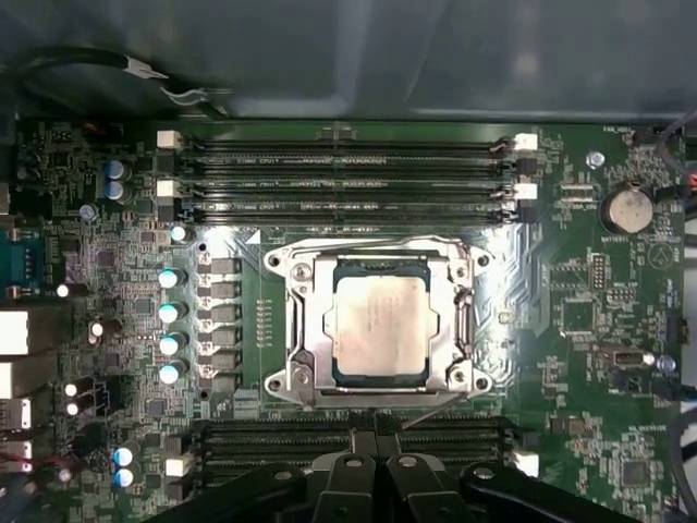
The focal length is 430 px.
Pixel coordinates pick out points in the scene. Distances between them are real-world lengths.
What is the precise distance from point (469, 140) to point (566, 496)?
14.7 cm

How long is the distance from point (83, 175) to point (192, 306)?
76 millimetres

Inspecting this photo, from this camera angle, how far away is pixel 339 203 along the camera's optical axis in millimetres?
194

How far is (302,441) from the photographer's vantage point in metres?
0.20

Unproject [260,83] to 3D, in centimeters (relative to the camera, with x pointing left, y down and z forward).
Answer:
(3.3, -7.2, 16.7)

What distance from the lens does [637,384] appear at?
0.20m

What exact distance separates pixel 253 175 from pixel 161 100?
1.85 inches

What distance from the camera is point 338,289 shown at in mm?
189

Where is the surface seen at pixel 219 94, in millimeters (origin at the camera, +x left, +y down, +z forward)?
(52, -71, 176)

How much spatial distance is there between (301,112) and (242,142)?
0.03 m

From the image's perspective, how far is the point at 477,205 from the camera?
0.642ft

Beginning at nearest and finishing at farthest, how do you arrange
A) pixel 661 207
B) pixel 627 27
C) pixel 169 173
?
1. pixel 627 27
2. pixel 169 173
3. pixel 661 207

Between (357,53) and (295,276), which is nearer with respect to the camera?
(357,53)

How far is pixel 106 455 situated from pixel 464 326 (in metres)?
0.17

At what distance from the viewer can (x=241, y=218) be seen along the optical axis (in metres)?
0.19

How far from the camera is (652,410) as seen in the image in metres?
0.20

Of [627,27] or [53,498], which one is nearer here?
[627,27]

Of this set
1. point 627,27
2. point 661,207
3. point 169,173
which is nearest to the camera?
point 627,27

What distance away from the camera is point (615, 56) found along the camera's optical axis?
0.14 m

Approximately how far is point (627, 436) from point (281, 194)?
199 millimetres

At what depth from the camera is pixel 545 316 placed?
0.658 ft

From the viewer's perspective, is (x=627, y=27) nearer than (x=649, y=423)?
Yes

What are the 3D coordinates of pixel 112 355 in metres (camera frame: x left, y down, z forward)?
(0.106, 0.040, 0.194)
